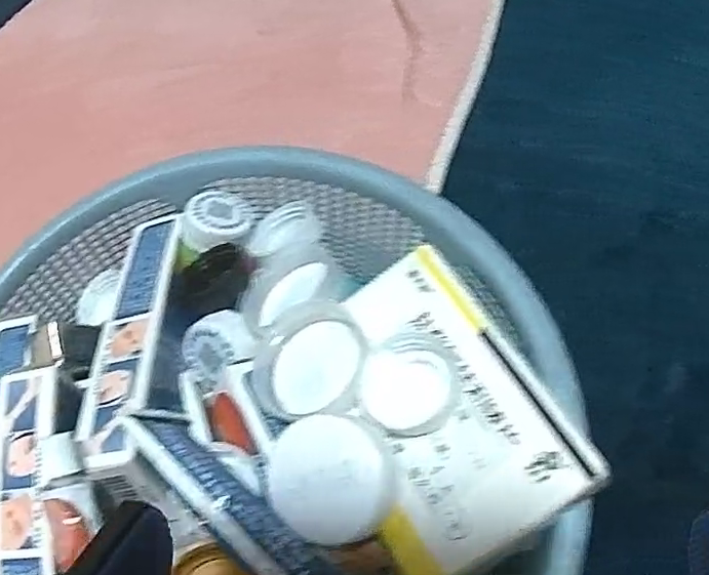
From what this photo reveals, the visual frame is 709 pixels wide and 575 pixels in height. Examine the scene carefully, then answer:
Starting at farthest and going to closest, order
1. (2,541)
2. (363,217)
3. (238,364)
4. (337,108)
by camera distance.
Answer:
(337,108) > (363,217) > (238,364) > (2,541)

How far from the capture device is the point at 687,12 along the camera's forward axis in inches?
15.41

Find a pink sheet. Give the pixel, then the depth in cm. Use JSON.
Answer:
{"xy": [194, 38], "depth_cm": 44.4}

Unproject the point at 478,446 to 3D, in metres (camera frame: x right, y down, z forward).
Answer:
(0.035, 0.045, 0.173)

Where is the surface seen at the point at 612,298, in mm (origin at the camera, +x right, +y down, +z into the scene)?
(122, 4, 284)

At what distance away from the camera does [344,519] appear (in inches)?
6.51

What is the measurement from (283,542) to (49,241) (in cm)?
17.3

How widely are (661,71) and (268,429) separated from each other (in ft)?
1.109

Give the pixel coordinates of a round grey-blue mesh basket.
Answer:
[522, 304]

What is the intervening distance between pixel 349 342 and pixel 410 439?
3.9 centimetres

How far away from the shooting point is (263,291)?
0.235m

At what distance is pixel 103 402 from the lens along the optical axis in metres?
0.192

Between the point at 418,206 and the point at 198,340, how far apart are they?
9.6 cm

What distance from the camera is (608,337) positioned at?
27.4cm

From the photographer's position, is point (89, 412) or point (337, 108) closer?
point (89, 412)

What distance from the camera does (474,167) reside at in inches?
13.31

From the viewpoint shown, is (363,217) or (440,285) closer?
(440,285)

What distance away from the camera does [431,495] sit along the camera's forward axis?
171mm

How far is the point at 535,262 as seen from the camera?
0.301 metres
